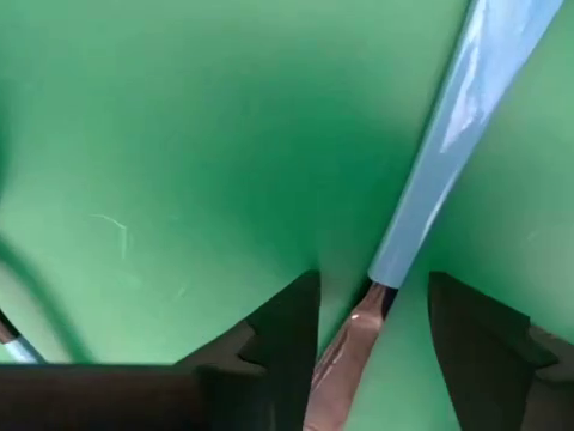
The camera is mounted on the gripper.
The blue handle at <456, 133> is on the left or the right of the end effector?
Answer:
Right
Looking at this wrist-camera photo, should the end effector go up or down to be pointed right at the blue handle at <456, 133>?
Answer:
Up
